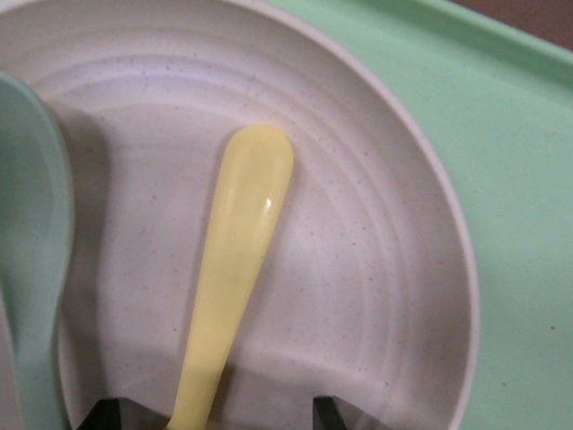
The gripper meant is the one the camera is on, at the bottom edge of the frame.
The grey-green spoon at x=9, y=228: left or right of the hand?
I'd say left.

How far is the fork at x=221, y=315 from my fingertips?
4.7 centimeters from the fingertips.

